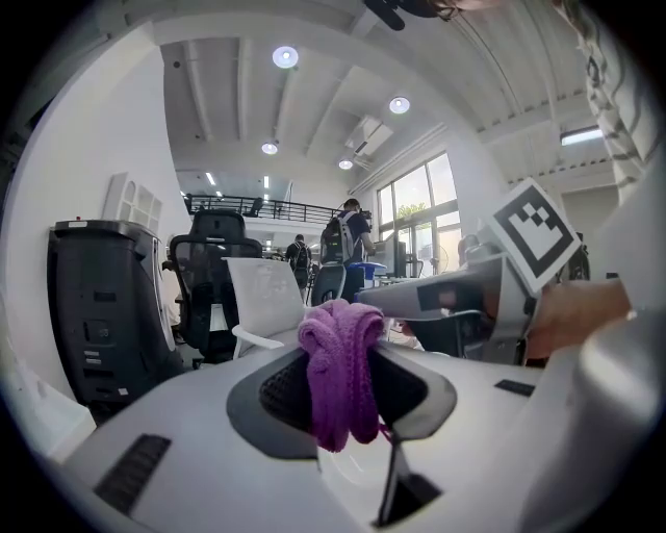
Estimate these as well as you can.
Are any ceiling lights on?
Yes, several are lit.

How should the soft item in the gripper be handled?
Grip it firmly enough that it doesn't slip, and keep its loose ends from snagging.

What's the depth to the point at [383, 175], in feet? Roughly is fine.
17 feet.

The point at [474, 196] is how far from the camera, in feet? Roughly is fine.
9 feet.

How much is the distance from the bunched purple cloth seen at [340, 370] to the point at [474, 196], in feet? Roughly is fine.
14 feet.

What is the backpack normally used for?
It is used for carrying belongings on a person's back.

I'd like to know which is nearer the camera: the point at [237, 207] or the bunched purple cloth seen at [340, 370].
The bunched purple cloth seen at [340, 370].

